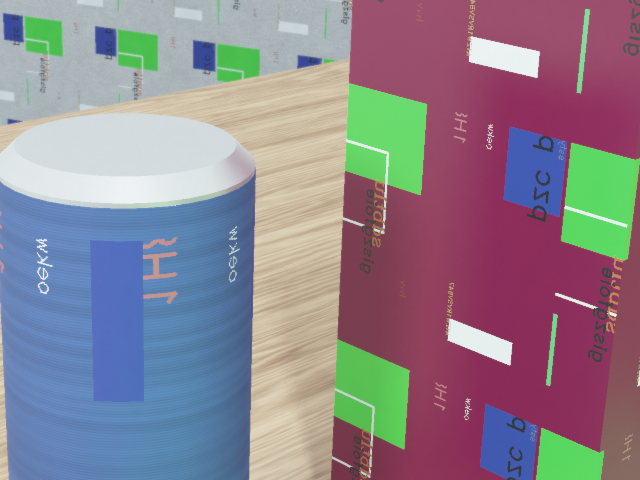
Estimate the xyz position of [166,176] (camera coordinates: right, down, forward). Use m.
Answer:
(-0.029, -0.012, 0.264)

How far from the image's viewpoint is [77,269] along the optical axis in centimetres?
26.5

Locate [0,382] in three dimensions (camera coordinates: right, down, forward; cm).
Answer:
(-11.0, 4.9, 47.5)

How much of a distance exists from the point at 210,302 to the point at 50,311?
31mm

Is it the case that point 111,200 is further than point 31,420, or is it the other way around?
point 31,420

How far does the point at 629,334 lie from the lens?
312 mm

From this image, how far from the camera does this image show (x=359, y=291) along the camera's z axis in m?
0.360

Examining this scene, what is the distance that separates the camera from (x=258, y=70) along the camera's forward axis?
2.932m

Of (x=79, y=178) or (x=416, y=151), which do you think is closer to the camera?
(x=79, y=178)

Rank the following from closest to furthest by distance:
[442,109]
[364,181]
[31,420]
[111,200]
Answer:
[111,200]
[31,420]
[442,109]
[364,181]

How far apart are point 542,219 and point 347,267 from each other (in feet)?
0.215

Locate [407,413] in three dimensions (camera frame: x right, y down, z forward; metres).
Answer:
(0.023, 0.045, 0.358)

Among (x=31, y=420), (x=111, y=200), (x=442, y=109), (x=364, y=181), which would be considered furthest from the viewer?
(x=364, y=181)

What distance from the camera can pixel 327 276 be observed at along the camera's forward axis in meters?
0.577

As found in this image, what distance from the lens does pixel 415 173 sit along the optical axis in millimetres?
337

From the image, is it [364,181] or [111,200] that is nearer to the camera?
[111,200]

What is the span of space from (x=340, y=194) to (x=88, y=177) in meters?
0.420

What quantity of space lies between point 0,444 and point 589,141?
22.5 cm

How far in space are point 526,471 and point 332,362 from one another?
0.565 ft

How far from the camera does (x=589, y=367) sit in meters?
0.314

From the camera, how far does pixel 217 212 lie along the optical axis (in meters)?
0.270

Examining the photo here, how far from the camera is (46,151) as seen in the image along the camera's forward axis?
0.904ft

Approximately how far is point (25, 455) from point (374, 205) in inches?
4.36
